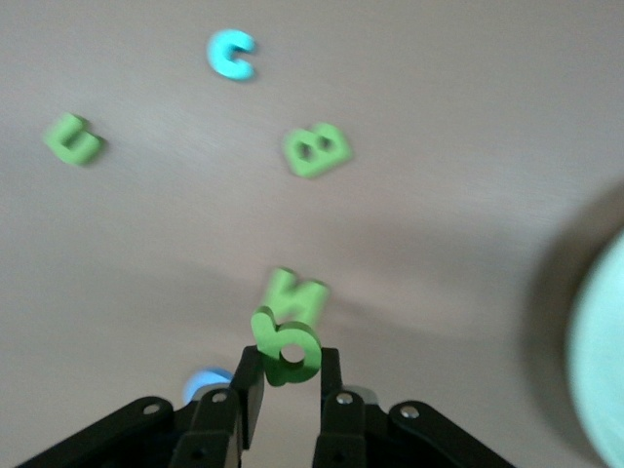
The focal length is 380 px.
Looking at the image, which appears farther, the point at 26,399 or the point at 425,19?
the point at 26,399

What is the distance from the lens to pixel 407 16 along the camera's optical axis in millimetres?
206

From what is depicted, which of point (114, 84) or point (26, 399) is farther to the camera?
point (26, 399)

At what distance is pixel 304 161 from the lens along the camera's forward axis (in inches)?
8.26

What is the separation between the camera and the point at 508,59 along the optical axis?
0.207 metres

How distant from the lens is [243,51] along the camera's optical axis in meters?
0.211

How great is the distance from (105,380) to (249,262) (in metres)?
0.123

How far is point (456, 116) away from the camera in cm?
21.2

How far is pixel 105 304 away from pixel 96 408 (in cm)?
7.1

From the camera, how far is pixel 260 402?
0.505 feet

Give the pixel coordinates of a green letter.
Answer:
[284,348]

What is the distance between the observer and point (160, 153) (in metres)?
0.221

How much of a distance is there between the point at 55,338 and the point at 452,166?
0.267 metres

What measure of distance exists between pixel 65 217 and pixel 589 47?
1.036 feet

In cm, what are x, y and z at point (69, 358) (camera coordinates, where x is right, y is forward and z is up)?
(-15.7, 24.0, -7.7)

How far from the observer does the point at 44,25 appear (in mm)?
214

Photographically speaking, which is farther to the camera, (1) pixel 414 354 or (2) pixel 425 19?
(1) pixel 414 354

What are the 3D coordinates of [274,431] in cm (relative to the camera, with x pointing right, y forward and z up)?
(-2.6, 24.0, -12.4)
